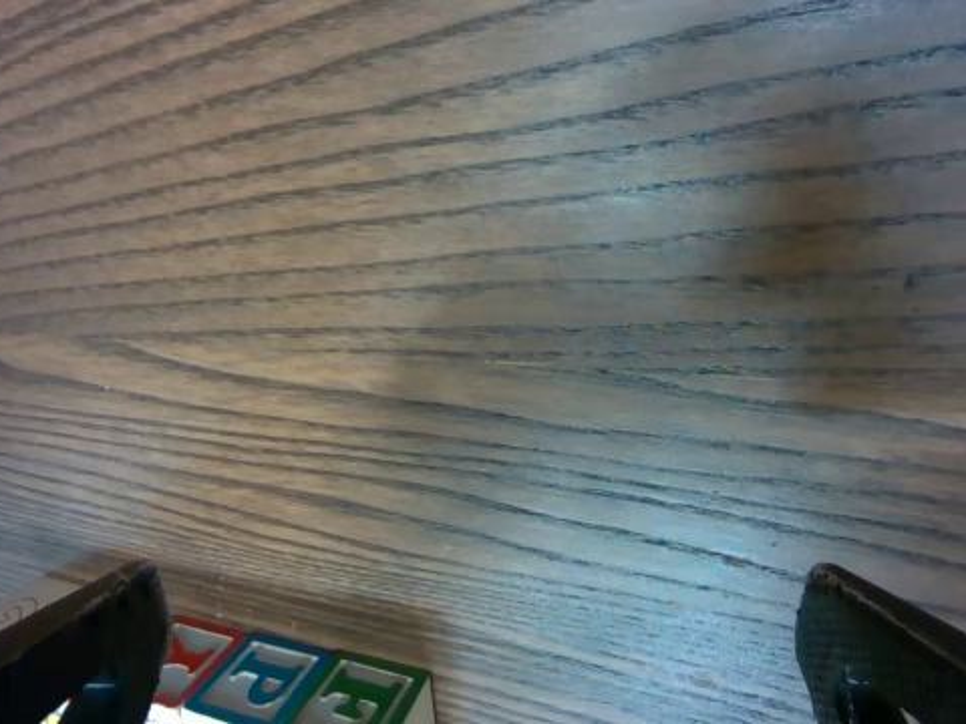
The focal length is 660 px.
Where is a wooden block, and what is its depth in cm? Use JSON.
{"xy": [371, 692], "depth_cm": 16.8}
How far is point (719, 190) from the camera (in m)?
0.112
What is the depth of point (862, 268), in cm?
10.8
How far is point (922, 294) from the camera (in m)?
0.106
